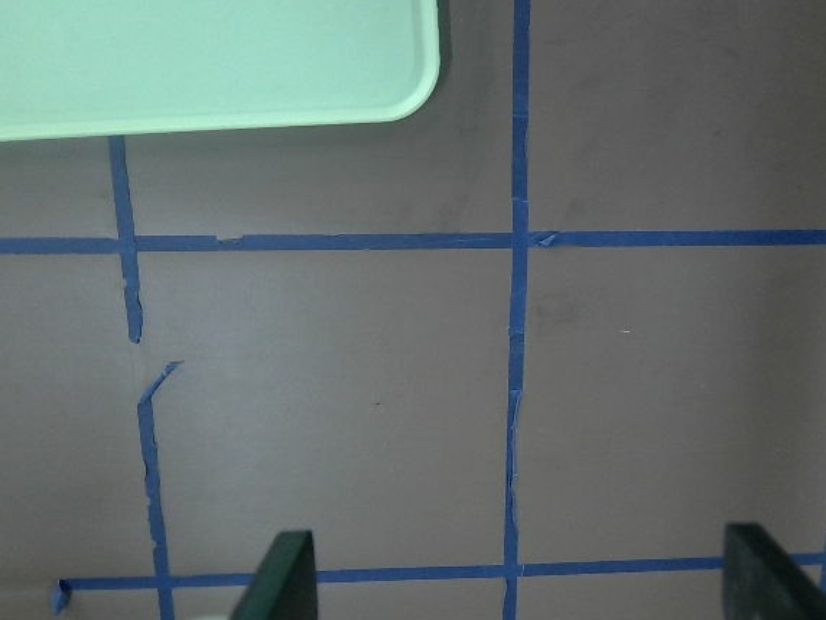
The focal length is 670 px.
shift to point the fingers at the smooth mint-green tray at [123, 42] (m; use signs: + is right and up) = (-0.210, 0.182)
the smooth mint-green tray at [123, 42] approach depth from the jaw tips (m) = 0.240
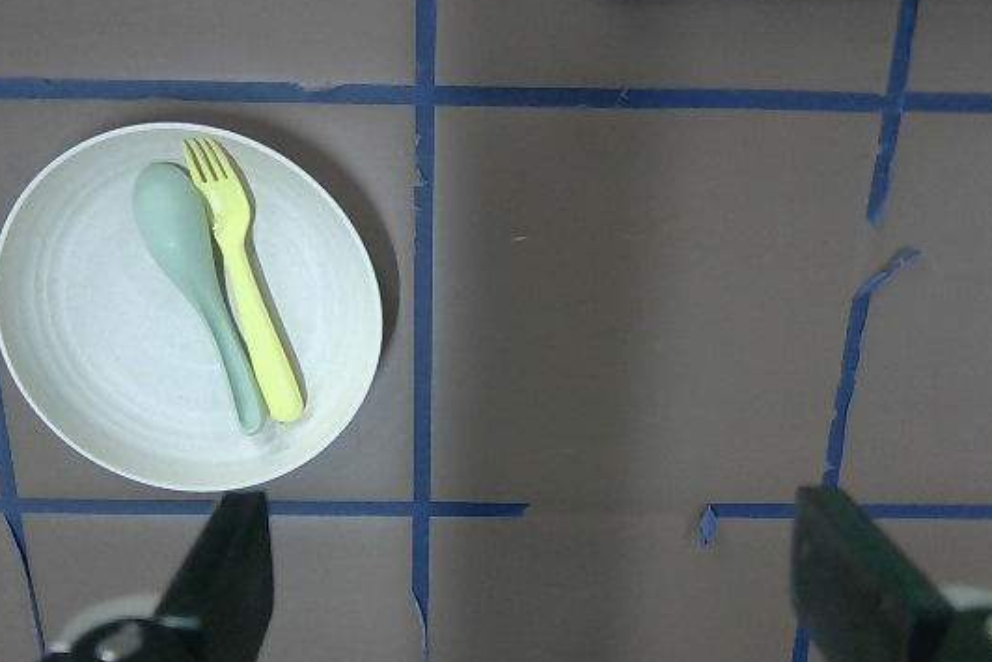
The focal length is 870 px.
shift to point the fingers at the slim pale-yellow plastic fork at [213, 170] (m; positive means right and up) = (-0.145, 0.043)
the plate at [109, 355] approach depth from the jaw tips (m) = 0.303
